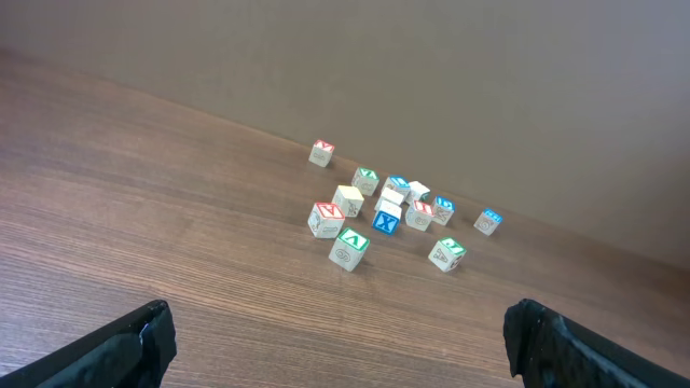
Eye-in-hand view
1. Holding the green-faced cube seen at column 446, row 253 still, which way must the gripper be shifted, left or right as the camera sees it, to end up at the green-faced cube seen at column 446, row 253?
Right.
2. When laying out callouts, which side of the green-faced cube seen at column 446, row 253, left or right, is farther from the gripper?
Right.
